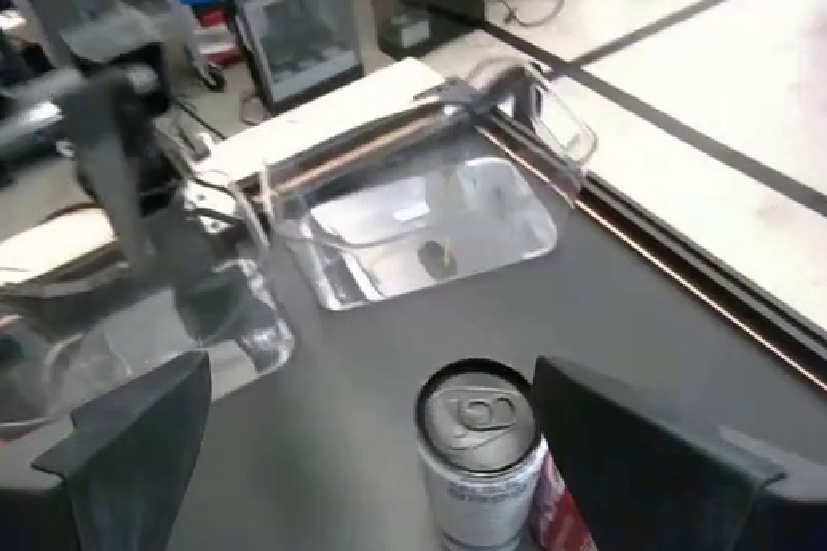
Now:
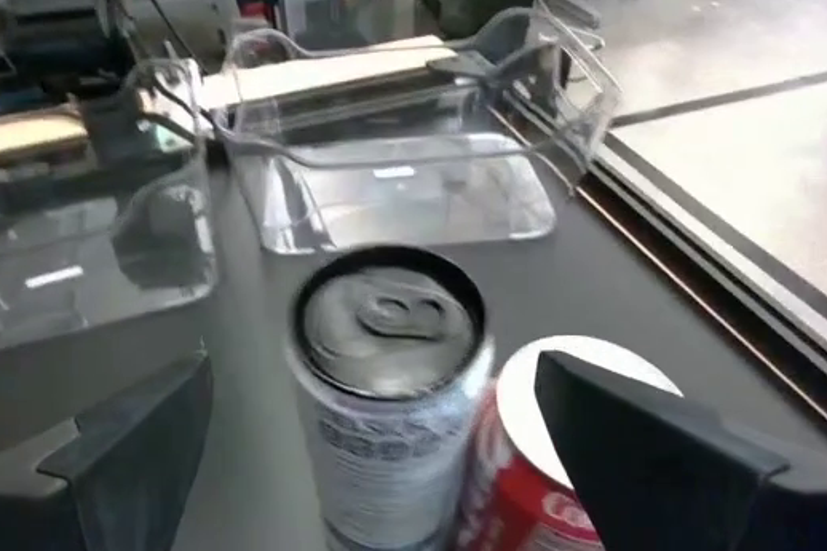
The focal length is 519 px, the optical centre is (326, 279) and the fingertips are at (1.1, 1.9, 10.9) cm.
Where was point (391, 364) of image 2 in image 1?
[490, 450]
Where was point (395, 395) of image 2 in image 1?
[497, 469]
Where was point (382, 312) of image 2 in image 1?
[475, 413]
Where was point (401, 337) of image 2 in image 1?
[491, 429]
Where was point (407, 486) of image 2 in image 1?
[506, 513]
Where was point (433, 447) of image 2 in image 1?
[523, 490]
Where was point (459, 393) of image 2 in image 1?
[535, 459]
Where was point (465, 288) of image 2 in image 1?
[519, 378]
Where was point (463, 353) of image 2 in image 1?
[532, 434]
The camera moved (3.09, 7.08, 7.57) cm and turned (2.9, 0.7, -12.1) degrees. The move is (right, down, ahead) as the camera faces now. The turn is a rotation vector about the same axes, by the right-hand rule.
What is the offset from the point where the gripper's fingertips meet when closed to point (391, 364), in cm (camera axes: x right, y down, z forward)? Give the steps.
In image 1: (490, 450)
Lens distortion: small
Corrected for the turn = (490, 450) rotated by (-2.9, -0.7, 12.1) degrees = (443, 510)
Disparity in y = 510 - 364 = 146 px
Pixels from centre = 510 - 279 = 231 px
Depth = (focal length · move down - pixels from centre · move ahead) / disparity = (519 · 7.08 - 231 · 7.57) / 146 = (3674.52 - 1748.67) / 146 = 1925.85 / 146 = 13.2 cm
Right of the camera = (x - centre x) · depth / focal length = (391 - 326) · 13.2 / 519 = 1.7 cm
Down from the camera = (y - centre y) · depth / focal length = (364 - 279) · 13.2 / 519 = 2.2 cm
From the fingertips = (right, down, depth) - fingertips = (1.7, 2.2, 13.2) - (1.1, 1.9, 10.9) = (0.6, 0.3, 2.3) cm
Would the fingertips close on that exact spot? no
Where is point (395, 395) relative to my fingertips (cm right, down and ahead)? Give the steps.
In image 1: (497, 469)
Lens distortion: small
Corrected for the turn = (497, 469) rotated by (-2.9, -0.7, 12.1) degrees = (447, 530)
Disparity in y = 530 - 395 = 135 px
Pixels from centre = 530 - 279 = 251 px
Depth = (focal length · move down - pixels from centre · move ahead) / disparity = (519 · 7.08 - 251 · 7.57) / 135 = (3674.52 - 1900.07) / 135 = 1774.45 / 135 = 13.1 cm
Right of the camera = (x - centre x) · depth / focal length = (395 - 326) · 13.1 / 519 = 1.7 cm
Down from the camera = (y - centre y) · depth / focal length = (395 - 279) · 13.1 / 519 = 2.9 cm
From the fingertips = (right, down, depth) - fingertips = (1.7, 2.9, 13.1) - (1.1, 1.9, 10.9) = (0.6, 1.0, 2.2) cm
Would the fingertips close on that exact spot? no
